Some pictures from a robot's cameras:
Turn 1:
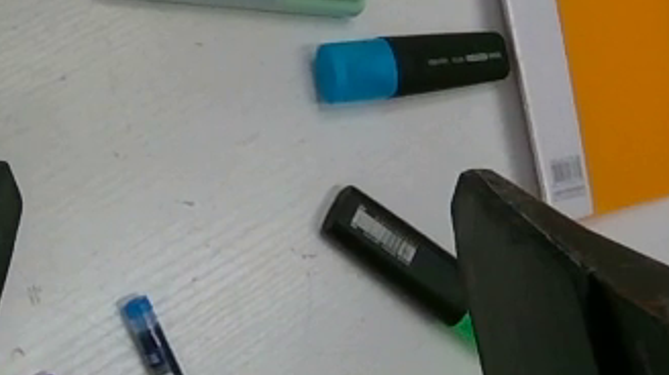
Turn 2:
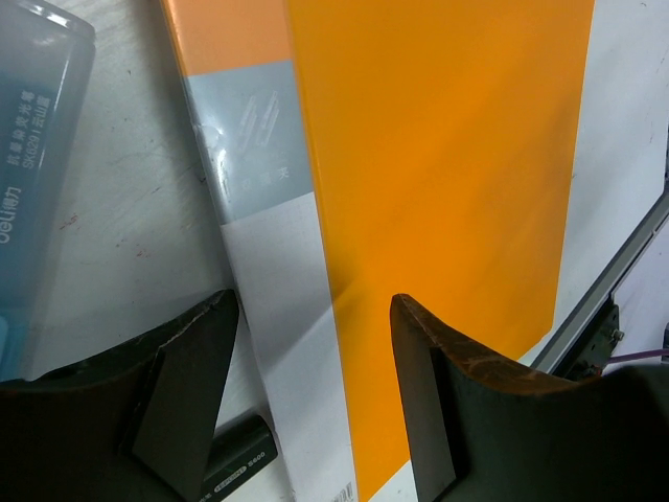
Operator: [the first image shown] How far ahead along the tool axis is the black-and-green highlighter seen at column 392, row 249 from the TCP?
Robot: About 3 inches, forward only.
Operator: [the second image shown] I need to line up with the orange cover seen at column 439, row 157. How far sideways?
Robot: Around 2 inches right.
